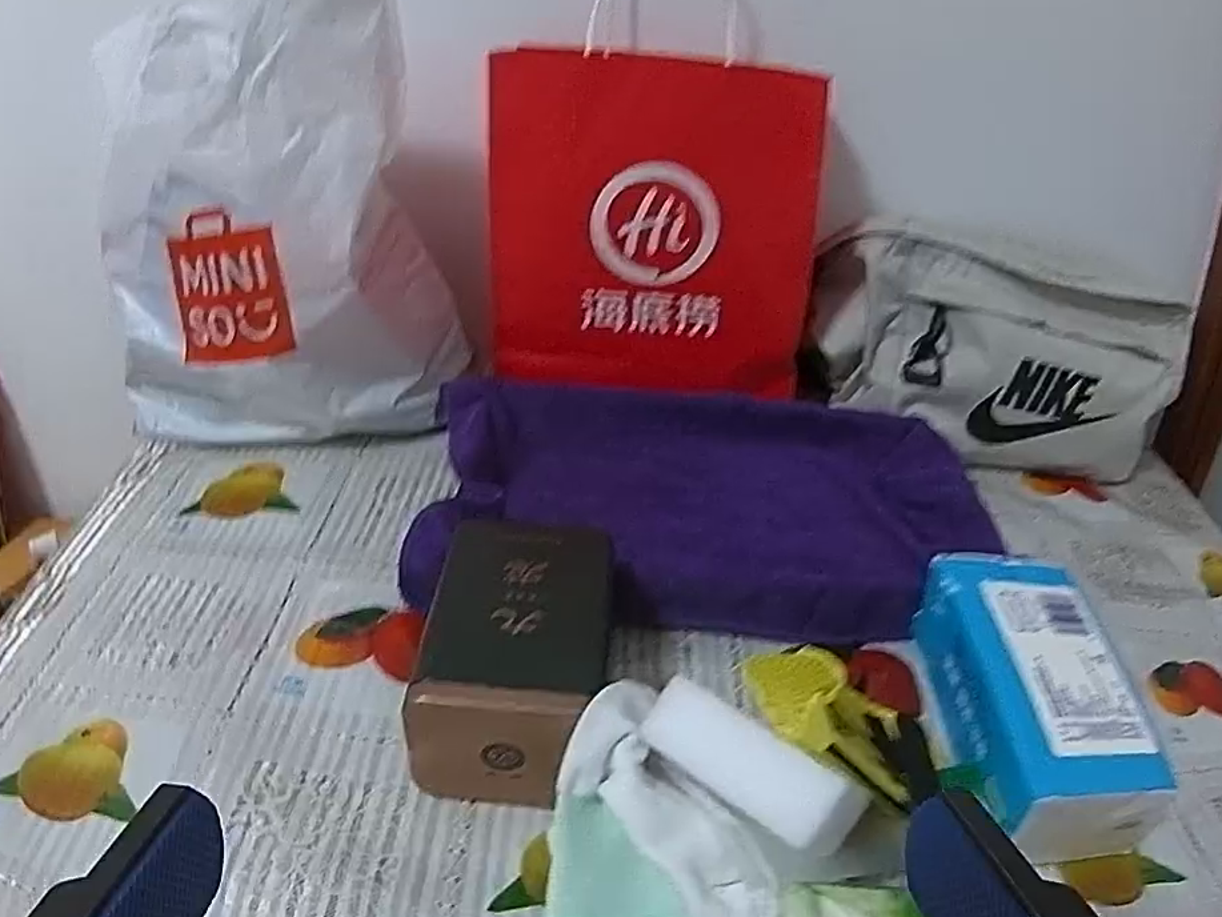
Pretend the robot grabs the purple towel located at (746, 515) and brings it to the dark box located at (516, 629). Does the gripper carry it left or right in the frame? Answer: Left.
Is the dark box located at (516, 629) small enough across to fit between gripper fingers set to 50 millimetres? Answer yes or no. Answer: No.
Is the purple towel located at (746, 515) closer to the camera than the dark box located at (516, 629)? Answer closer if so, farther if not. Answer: Farther.
